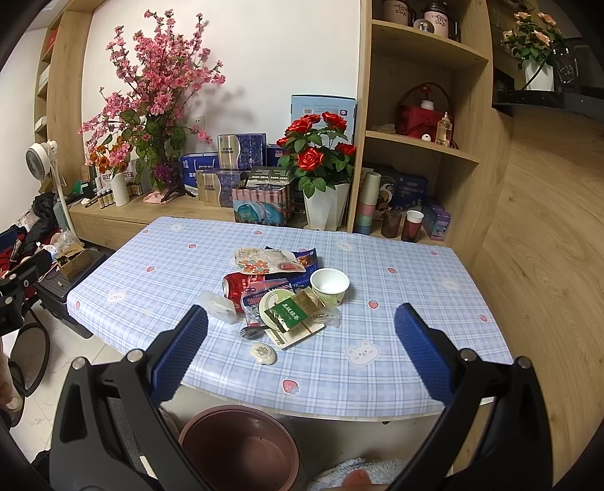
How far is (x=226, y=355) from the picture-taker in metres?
0.384

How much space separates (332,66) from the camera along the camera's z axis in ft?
2.669

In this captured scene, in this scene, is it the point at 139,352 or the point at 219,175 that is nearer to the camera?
the point at 139,352

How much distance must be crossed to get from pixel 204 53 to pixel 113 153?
0.679 metres

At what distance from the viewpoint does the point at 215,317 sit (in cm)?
46.0

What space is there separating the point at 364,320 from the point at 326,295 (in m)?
0.103

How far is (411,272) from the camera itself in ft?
2.059

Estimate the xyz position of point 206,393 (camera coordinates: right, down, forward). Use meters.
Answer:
(-0.174, 0.274, 0.331)

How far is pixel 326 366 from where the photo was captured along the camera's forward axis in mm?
380

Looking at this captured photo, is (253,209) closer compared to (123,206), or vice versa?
(253,209)

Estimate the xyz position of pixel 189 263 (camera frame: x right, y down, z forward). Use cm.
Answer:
(-32.9, 6.0, 62.0)

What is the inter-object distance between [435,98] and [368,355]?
97.6 cm

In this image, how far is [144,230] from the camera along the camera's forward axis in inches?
30.12

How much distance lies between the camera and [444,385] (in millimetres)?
61

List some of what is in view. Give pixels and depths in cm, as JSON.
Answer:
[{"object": "white pot", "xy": [326, 207], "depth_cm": 79.8}, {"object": "table", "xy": [396, 264], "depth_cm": 65.8}]

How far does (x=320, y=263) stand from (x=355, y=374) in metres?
0.343

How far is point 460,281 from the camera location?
0.589 metres

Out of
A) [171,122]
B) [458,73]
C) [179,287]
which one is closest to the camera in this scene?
[179,287]
